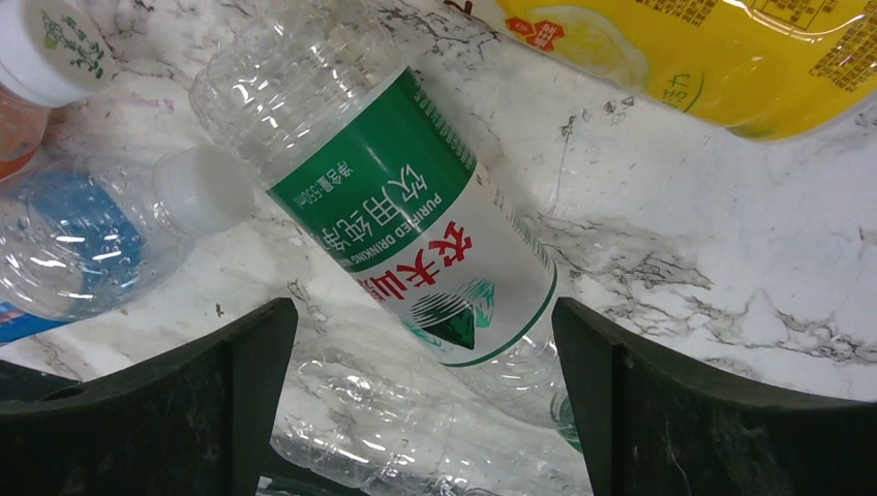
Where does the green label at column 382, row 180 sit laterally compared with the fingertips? Left by 1.0cm
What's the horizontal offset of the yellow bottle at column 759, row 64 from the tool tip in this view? Right by 8.1cm
